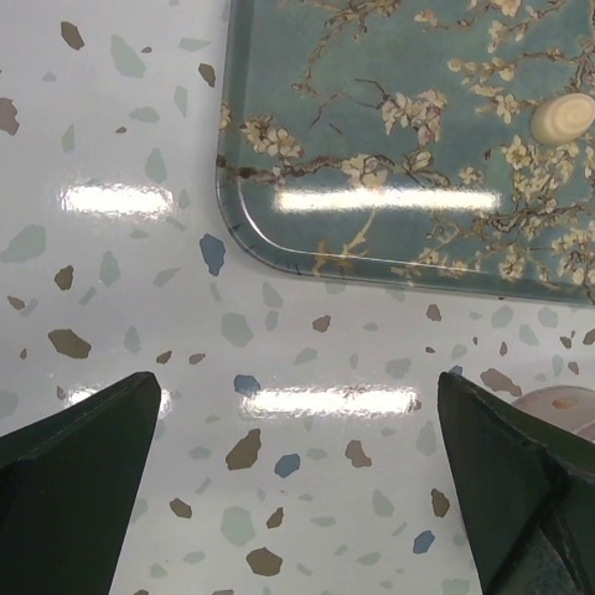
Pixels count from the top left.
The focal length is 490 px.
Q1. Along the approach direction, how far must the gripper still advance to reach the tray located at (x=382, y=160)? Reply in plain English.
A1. Counting only the direction the gripper points, the tray is ahead of the jaw tips by 151 mm.

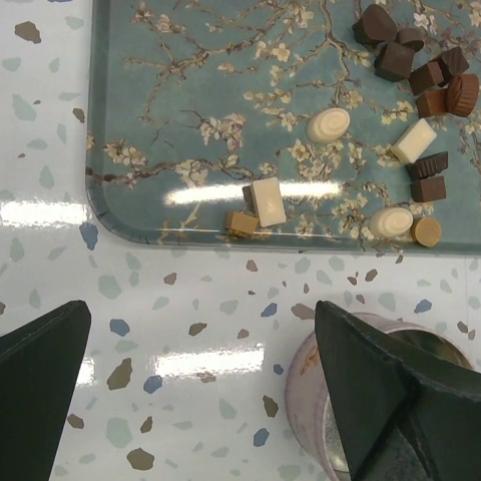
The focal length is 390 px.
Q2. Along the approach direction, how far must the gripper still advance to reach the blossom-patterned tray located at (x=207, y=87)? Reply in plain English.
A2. Counting only the direction the gripper points, the blossom-patterned tray is ahead of the jaw tips by 220 mm.

